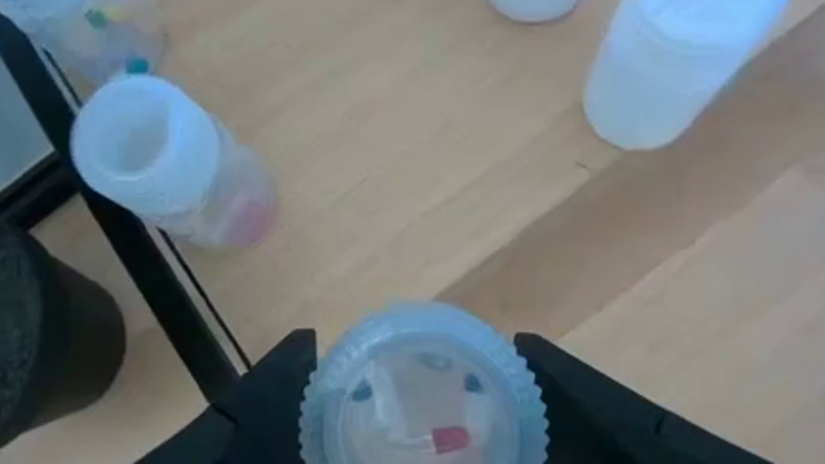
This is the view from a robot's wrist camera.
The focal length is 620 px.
true width of the white cap @ (144, 134): 0.04 m.
depth of the white cap @ (144, 134): 0.15 m.
